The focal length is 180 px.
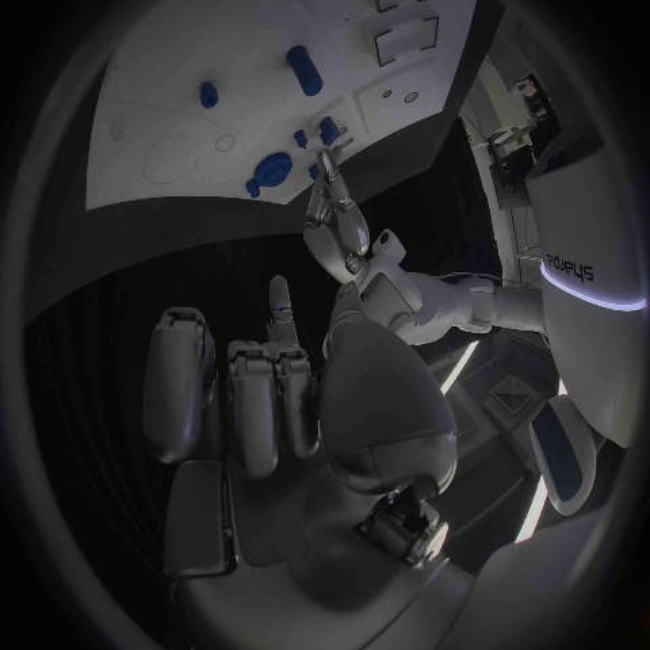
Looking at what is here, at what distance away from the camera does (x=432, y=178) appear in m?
1.142

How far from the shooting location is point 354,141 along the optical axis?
26.0 cm

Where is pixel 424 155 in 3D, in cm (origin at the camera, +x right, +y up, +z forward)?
(32.2, 42.3, 41.5)

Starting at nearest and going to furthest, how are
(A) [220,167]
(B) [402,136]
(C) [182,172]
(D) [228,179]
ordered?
1. (C) [182,172]
2. (A) [220,167]
3. (D) [228,179]
4. (B) [402,136]

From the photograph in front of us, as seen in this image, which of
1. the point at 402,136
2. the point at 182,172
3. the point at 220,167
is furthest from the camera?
the point at 402,136

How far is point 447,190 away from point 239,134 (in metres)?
1.652

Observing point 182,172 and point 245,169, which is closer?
point 182,172

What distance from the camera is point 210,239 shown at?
0.353 m

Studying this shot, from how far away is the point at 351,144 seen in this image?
0.267 m

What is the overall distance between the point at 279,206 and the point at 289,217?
110mm

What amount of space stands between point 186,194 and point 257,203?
0.174 metres

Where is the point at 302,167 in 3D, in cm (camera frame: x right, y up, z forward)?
(-3.3, 23.0, 28.3)

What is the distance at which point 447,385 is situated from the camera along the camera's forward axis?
147.8 centimetres

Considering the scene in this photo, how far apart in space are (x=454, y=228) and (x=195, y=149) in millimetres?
1661

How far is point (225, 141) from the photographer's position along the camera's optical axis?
147mm

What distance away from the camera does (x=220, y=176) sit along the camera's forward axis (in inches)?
7.66

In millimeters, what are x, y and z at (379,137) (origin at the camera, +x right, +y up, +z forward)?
(115, 294, 273)

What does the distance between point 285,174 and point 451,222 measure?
1517 mm

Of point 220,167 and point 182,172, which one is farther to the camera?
point 220,167

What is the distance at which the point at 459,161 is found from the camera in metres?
1.014

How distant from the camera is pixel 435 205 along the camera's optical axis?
3.870ft

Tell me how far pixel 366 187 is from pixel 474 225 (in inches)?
48.71
